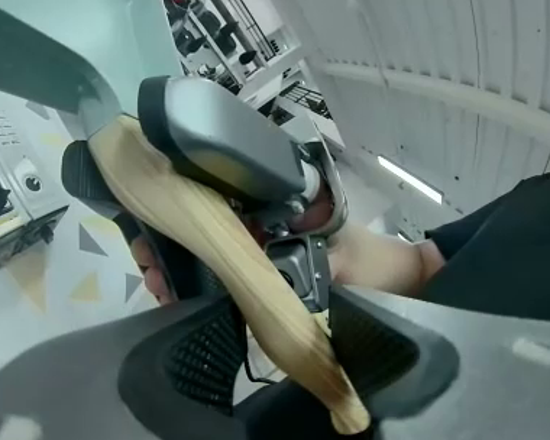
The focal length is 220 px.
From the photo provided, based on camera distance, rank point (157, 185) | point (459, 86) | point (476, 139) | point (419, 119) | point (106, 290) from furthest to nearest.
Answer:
point (419, 119), point (476, 139), point (459, 86), point (106, 290), point (157, 185)

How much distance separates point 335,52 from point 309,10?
0.730 metres

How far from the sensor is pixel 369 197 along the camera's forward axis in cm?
493.2

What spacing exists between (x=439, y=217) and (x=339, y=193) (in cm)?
426.7

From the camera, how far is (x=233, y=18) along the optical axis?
198.7 centimetres

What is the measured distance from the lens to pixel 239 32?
213.4cm

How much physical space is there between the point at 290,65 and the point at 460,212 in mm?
3453

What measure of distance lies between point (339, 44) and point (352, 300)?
11.299ft

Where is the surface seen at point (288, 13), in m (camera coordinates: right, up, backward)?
(0.174, 3.011, -2.372)

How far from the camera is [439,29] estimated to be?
108.5 cm

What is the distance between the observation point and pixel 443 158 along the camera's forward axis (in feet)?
7.440

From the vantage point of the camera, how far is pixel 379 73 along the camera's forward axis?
1989 millimetres

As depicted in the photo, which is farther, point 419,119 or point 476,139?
point 419,119

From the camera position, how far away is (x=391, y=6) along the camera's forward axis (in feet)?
4.138

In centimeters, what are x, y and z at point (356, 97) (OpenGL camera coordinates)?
(134.3, 197.8, -308.5)

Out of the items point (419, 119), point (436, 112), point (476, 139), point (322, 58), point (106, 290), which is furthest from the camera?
point (322, 58)

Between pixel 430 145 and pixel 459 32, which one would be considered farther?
pixel 430 145

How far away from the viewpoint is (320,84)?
3399 millimetres

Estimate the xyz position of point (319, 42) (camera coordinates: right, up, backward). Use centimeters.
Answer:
(68.2, 276.4, -271.7)

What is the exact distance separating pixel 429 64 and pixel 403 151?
1724 millimetres

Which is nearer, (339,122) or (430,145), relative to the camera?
(430,145)

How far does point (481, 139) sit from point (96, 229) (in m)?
2.733

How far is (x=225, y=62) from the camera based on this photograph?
2291 millimetres
